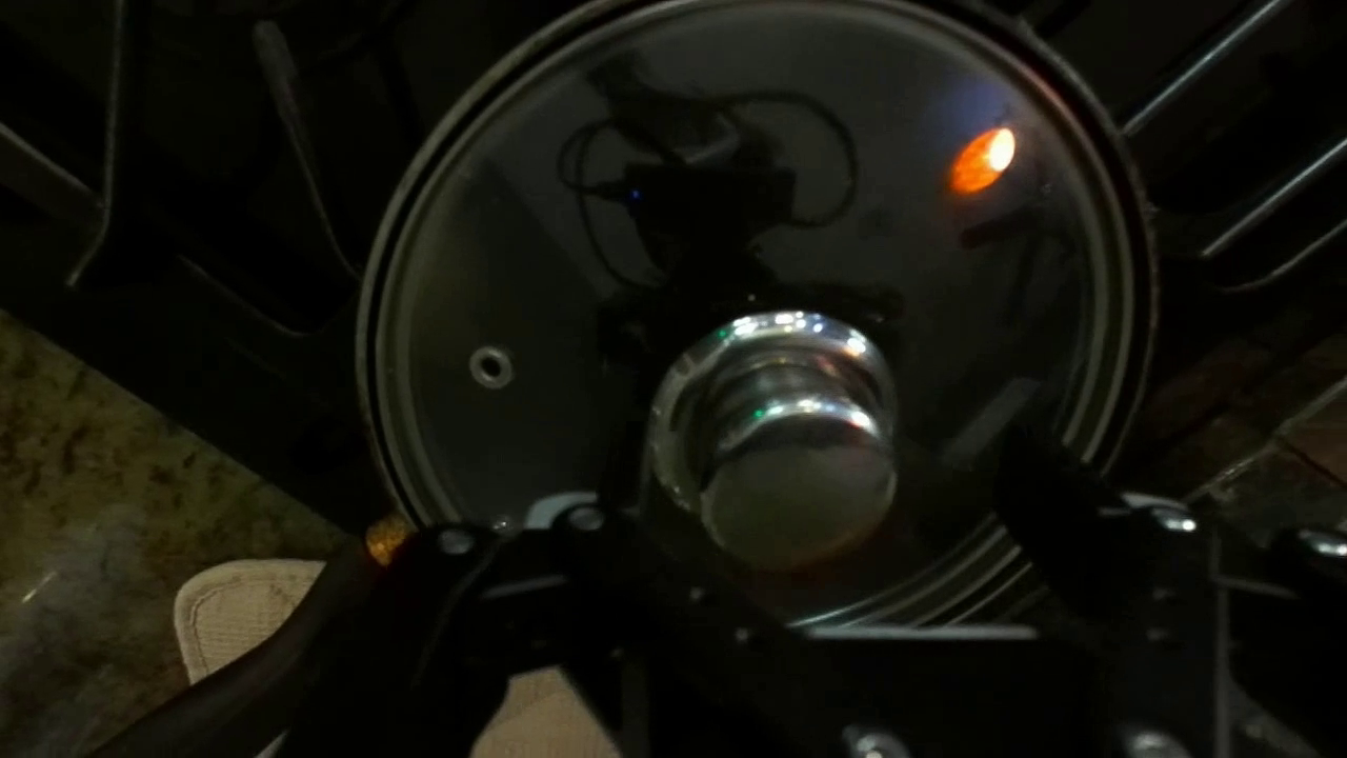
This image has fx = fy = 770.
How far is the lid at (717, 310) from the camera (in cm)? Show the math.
Actual size ≈ 18.9 cm
Endpoints: (362, 310), (1150, 310)
Size in the image = 1150 - 362 = 788 px
Distance = focal length · actual size / size in the image = 770 · 18.9 / 788 = 18.5 cm
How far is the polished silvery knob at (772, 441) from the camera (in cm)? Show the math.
Actual size ≈ 5.9 cm
Endpoints: (766, 314), (779, 569)
Size in the image = √((779 - 766)² + (569 - 314)²) = 255 px
Distance = focal length · actual size / size in the image = 770 · 5.9 / 255 = 17.8 cm
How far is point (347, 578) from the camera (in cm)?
21.3
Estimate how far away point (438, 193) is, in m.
0.168
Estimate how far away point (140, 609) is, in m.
0.339
